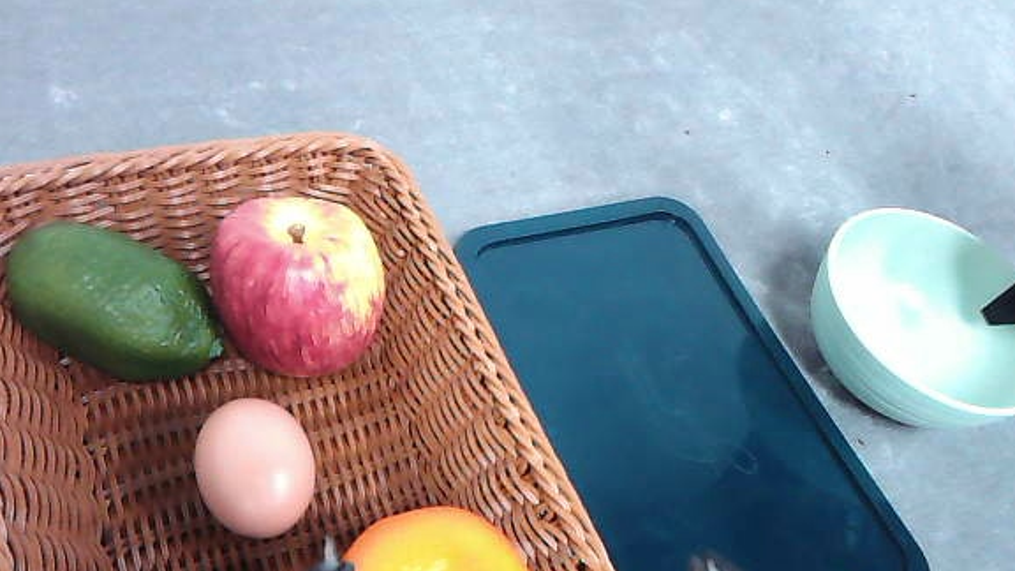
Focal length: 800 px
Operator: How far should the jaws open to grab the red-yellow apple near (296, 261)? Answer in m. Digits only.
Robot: 0.068
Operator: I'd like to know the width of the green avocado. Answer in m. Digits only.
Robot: 0.052
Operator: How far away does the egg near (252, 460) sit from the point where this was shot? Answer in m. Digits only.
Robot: 0.301
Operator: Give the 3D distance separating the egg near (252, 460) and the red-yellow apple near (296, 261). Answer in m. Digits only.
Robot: 0.080
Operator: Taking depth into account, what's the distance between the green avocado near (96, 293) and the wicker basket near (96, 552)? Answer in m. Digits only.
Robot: 0.099
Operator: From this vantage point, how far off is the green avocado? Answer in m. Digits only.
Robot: 0.309
